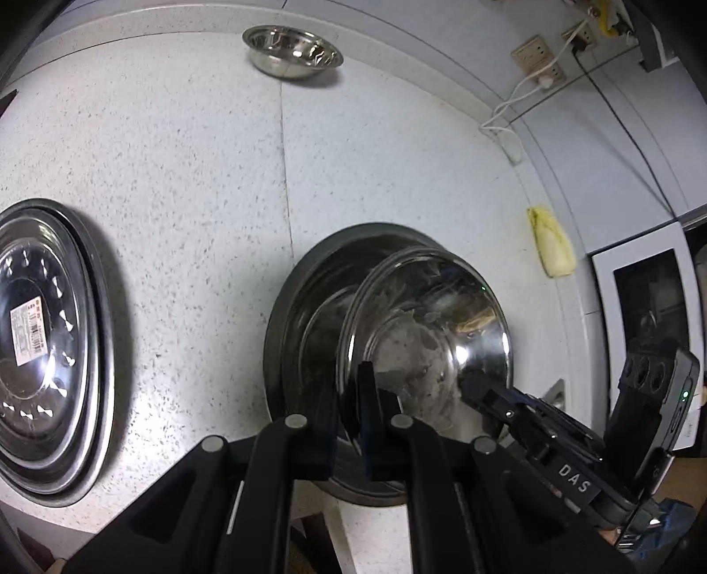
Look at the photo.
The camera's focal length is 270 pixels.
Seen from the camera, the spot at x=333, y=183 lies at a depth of 23 cm.
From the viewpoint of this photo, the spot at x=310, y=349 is 14 cm away.
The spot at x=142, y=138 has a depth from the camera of 15 cm.
